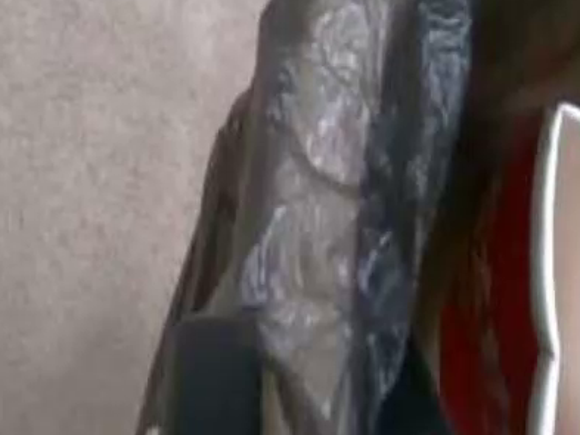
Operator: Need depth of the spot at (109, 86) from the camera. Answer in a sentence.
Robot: The camera depth at the spot at (109, 86) is 40.7 centimeters.
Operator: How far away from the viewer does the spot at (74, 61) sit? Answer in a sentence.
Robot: Along the camera's viewing axis, the spot at (74, 61) is 40.5 centimeters out.
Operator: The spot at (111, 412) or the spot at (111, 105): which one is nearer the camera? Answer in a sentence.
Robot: Of the two, the spot at (111, 412) and the spot at (111, 105), the one nearest the camera is the spot at (111, 412).
